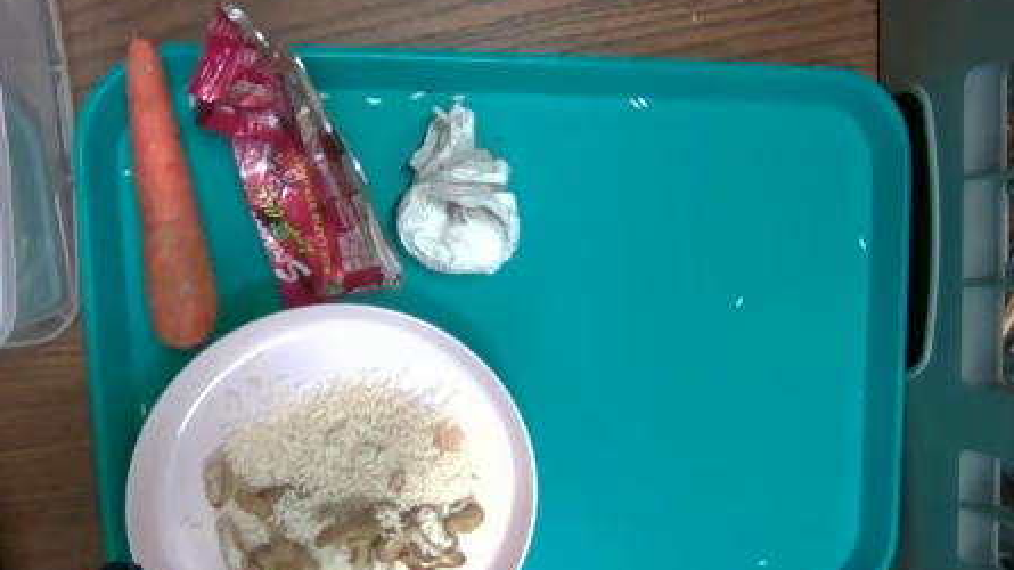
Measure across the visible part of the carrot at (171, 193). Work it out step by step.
True size ≈ 12.5 cm
Endpoints: (155, 46), (188, 348)
Size in the image = √((188 − 155)² + (348 − 46)²) = 304 px
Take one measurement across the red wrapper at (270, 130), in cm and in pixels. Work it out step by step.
True size ≈ 12.3 cm
Endpoints: (216, 18), (350, 293)
Size in the image = √((350 − 216)² + (293 − 18)²) = 306 px
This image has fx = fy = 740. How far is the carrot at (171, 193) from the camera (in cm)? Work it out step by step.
Distance from the camera = focal length × true size / size in the image = 740 × 12.5 / 304 = 30.4 cm
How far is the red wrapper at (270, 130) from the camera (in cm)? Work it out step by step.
Distance from the camera = focal length × true size / size in the image = 740 × 12.3 / 306 = 29.7 cm
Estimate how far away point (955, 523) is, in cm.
38.8
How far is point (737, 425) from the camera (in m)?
0.406
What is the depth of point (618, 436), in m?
0.392
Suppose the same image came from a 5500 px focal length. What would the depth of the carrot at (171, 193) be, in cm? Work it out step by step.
Distance from the camera = focal length × true size / size in the image = 5500 × 12.5 / 304 = 226.2 cm
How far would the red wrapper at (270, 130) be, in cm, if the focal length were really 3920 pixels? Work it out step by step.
Distance from the camera = focal length × true size / size in the image = 3920 × 12.3 / 306 = 157.6 cm
